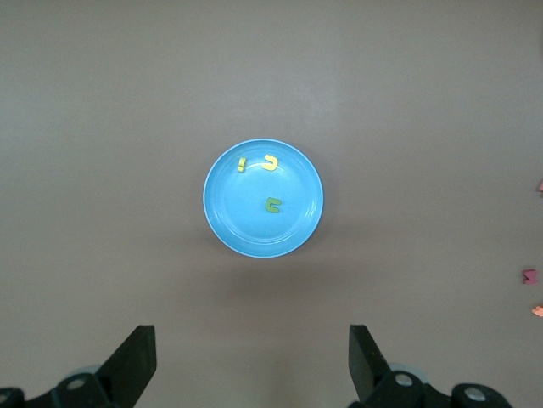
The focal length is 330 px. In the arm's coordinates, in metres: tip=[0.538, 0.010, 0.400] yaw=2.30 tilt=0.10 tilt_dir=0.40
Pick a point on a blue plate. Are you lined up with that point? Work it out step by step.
Blue plate: at (263, 204)
Going straight down, the gripper lands at: (275, 202)
Error right in the picture ≈ -0.020 m
Error up in the picture ≈ -0.003 m
Picture right, in the arm's axes = (cos(yaw), sin(yaw)) = (cos(2.30), sin(2.30)) = (-0.666, 0.746)
Picture up, in the arm's axes = (-sin(yaw), cos(yaw)) = (-0.746, -0.666)
Move = error right × picture right + error up × picture up = -0.020 × (-0.666, 0.746) + (-0.003) × (-0.746, -0.666) = (0.016, -0.013) m
Goal = tip + move = (0.538, 0.010) + (0.016, -0.013) = (0.554, -0.003) m
Length of the move = √(0.016² + (-0.013)²) = 0.021 m
Lined up (within 0.02 m)? 0.021 ≥ 0.02, so no
